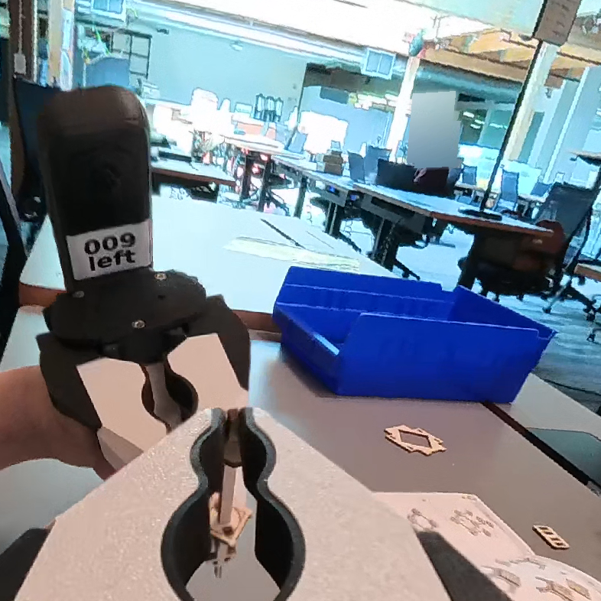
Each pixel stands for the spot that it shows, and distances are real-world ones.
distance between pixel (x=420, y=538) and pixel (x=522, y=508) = 0.517 meters.
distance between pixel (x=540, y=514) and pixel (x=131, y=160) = 0.469 meters.
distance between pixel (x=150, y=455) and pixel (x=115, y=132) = 0.178 meters.
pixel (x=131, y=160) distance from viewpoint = 0.267 meters.
